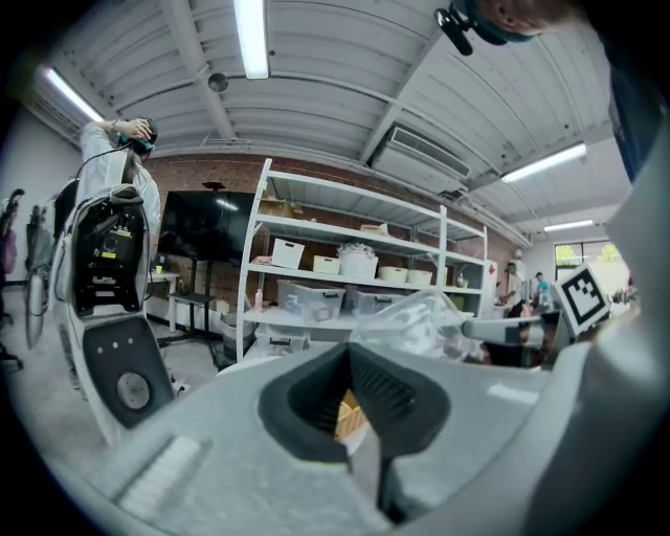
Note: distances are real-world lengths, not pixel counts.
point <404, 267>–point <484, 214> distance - 218 centimeters
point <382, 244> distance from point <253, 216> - 124 centimeters
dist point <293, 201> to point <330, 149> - 108 centimeters
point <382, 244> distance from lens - 160 centimeters
